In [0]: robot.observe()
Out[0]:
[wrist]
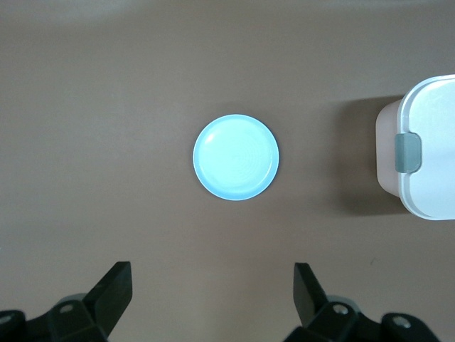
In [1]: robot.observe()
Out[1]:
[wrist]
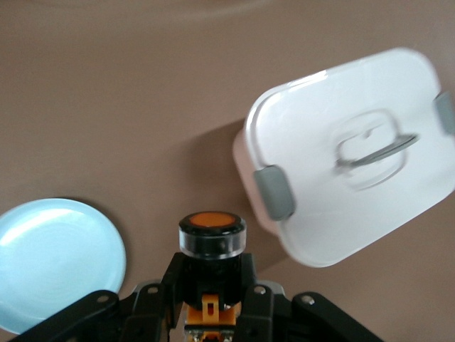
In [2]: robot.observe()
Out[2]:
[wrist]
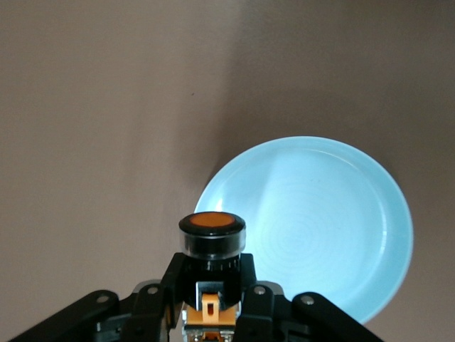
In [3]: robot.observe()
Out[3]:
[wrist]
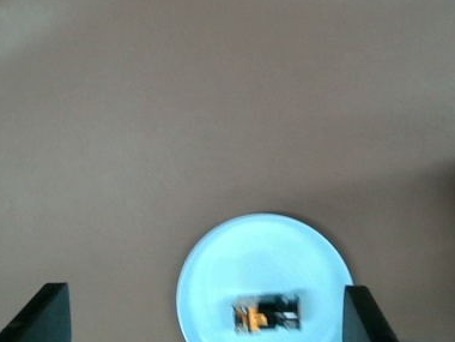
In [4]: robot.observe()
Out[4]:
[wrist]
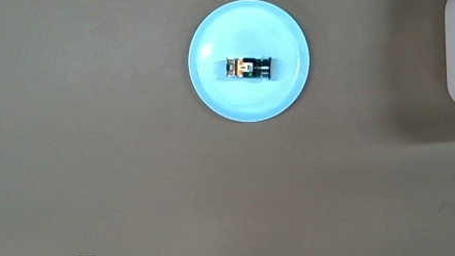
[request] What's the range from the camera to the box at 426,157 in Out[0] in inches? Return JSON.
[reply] {"value_in": 17.6}
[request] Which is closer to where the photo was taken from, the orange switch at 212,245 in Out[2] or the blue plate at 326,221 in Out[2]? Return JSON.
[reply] {"value": "orange switch"}
